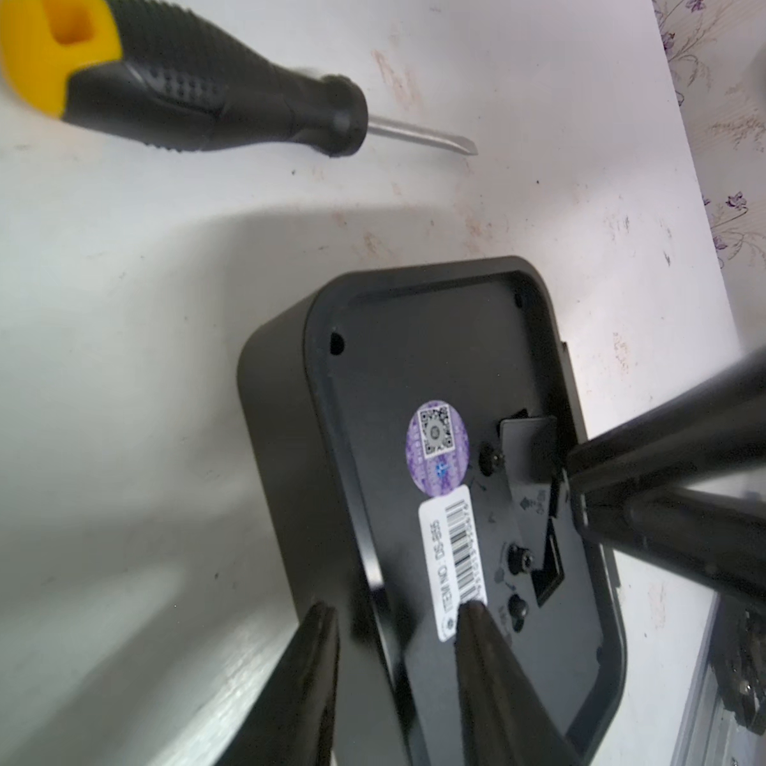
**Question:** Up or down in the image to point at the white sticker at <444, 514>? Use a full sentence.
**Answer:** In the camera picture, the vertical way to aim at the white sticker at <444, 514> is up.

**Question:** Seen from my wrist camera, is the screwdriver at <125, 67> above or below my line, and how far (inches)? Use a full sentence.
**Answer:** In the gripper's frame, the screwdriver's up/down displacement from the approach line is 4.0 in up.

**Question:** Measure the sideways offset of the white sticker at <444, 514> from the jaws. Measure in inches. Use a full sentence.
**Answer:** The horizontal offset in the image from the tool tip to the white sticker at <444, 514> is 0.4 in right.

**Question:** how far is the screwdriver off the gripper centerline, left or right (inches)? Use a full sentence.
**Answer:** The lateral move that lines the hand up with the screwdriver is 2.1 in left.

